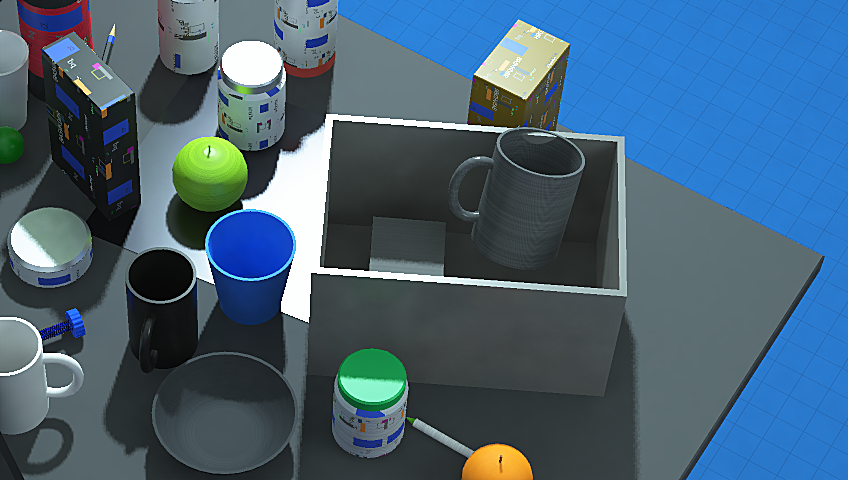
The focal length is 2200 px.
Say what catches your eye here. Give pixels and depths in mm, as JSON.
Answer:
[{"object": "mug", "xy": [157, 318], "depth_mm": 2140}, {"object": "pen", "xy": [440, 437], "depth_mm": 2171}]

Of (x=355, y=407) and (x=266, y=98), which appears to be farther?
(x=266, y=98)

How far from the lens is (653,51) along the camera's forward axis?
371.2 centimetres

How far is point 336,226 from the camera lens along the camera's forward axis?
232.9cm

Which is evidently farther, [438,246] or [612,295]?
[438,246]

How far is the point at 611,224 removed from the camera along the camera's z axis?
2.20 m

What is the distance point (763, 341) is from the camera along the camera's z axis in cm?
227.8

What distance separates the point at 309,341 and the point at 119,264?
0.24m

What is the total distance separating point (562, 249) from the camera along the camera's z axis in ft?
7.65

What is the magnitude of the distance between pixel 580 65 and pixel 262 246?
152.2 cm

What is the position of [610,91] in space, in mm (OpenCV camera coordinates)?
(309, -246, 3650)

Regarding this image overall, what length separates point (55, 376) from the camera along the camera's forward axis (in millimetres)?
2194

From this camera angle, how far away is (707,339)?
2275 mm

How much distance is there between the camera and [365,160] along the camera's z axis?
2.25 m

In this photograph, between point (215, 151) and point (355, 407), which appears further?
point (215, 151)

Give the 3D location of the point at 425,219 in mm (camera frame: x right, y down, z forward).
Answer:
(2, -22, 2319)

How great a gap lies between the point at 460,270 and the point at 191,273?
30.2 centimetres

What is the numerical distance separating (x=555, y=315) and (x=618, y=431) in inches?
6.25
